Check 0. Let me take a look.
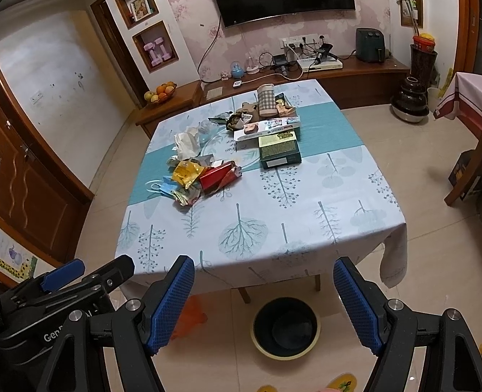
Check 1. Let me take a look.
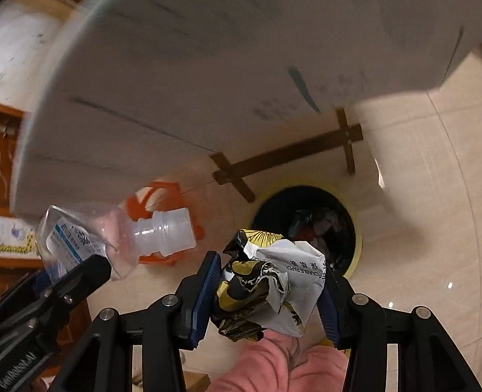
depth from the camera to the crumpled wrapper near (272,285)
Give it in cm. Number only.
8.5

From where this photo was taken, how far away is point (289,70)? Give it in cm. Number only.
11.3

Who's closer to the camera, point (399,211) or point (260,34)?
point (260,34)

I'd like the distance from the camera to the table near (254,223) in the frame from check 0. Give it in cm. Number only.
43.0

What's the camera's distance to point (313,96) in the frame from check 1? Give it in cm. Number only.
14.1

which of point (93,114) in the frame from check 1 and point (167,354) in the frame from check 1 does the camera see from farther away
point (93,114) in the frame from check 1

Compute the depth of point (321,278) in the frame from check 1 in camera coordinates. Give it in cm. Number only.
8.6

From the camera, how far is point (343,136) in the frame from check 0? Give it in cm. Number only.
50.8

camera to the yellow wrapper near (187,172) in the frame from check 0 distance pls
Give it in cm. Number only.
50.9

